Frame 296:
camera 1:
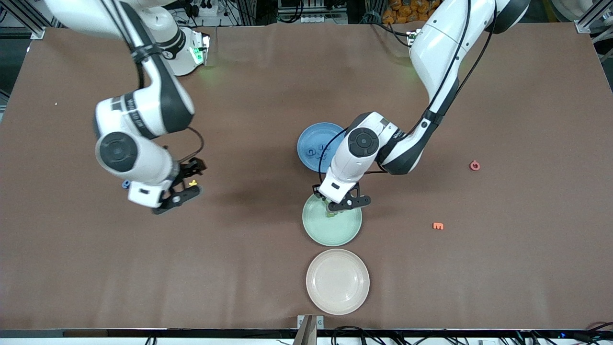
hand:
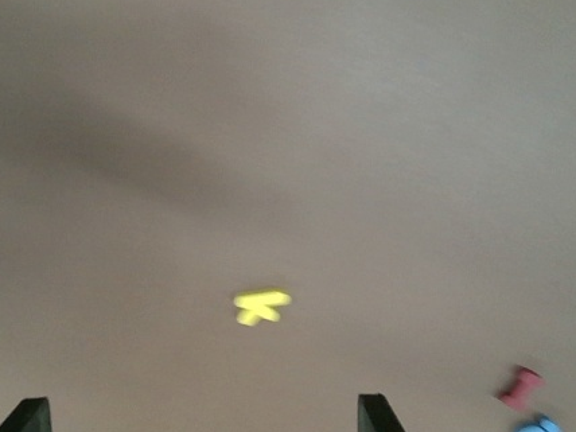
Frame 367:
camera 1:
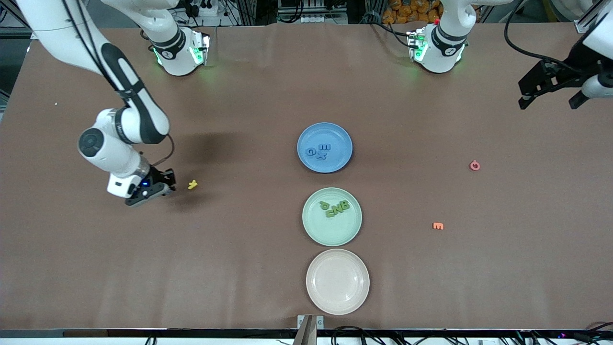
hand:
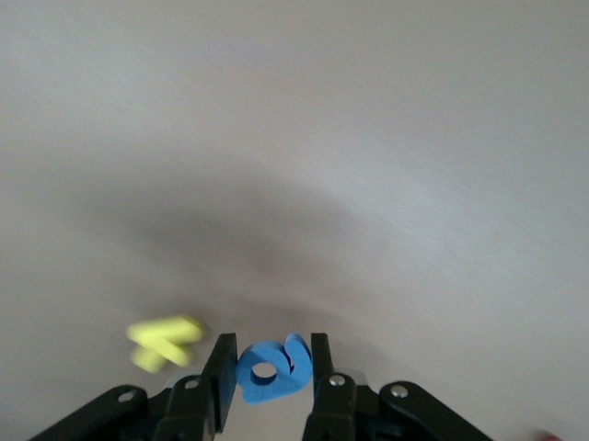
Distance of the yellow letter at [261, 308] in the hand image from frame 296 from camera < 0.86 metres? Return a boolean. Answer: true
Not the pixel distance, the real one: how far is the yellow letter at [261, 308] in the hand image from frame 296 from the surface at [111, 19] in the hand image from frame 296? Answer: 0.214 metres
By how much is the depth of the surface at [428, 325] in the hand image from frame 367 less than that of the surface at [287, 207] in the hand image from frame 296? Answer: 0.170 metres
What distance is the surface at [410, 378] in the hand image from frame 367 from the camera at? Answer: 0.184 metres
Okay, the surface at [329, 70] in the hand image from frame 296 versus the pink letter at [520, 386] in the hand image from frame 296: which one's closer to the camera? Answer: the surface at [329, 70] in the hand image from frame 296
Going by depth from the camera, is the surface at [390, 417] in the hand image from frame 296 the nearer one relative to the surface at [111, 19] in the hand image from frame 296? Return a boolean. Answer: true
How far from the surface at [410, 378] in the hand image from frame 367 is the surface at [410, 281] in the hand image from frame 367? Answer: 0.051 metres
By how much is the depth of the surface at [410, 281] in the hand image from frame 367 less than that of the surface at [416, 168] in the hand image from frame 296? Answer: 0.170 metres
